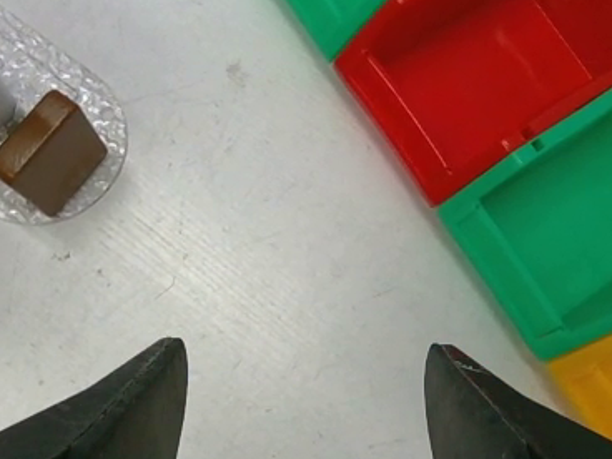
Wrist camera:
Is it the surface at (32, 333) or the surface at (551, 70) that's farther from the camera?
(a) the surface at (32, 333)
(b) the surface at (551, 70)
-> b
From the camera, how far is the surface at (29, 384)?
(a) 0.828 m
(b) 0.413 m
-> b
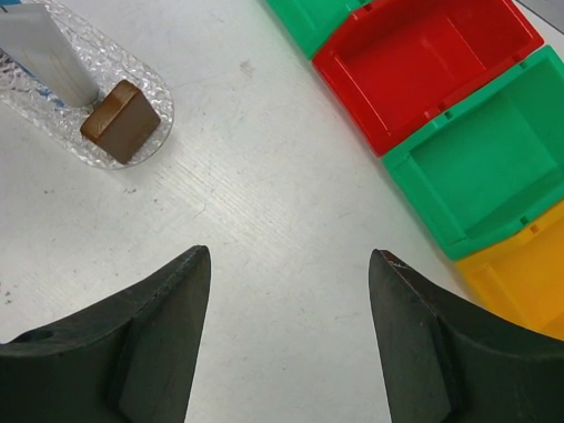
Is it the surface at (244, 185) or the surface at (16, 46) that's farther from the camera?
(a) the surface at (16, 46)
(b) the surface at (244, 185)
-> b
From the camera, how far is the surface at (124, 395)?
(a) 0.019 m
(b) 0.038 m
(c) 0.078 m
(d) 0.159 m
-> c
